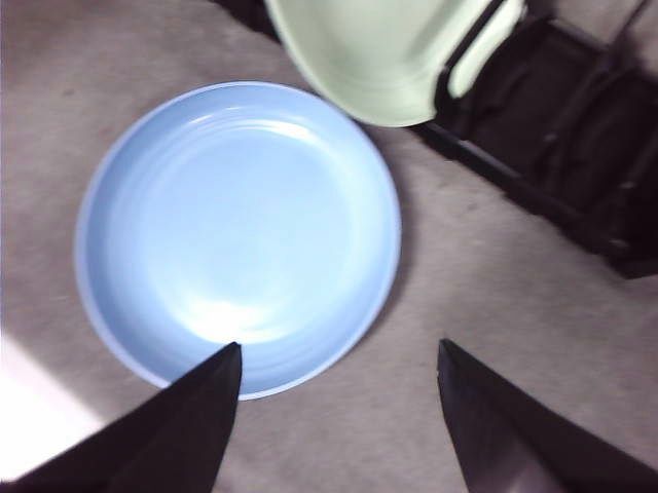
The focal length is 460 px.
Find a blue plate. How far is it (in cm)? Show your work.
Position in the image: (238, 236)
Endpoints: (79, 212), (398, 264)
Span in the image = √((398 - 79)² + (264 - 212)²) = 323 px
Physical span ≈ 20.5 cm
Distance from the camera = focal length × physical span / span in the image = 460 × 20.5 / 323 = 29.2 cm
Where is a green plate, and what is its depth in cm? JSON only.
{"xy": [380, 52], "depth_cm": 28.2}
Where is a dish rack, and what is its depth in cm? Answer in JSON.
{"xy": [576, 154], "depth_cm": 28.9}
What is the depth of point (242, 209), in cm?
31.4
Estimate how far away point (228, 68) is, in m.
0.337
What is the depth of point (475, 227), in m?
0.305
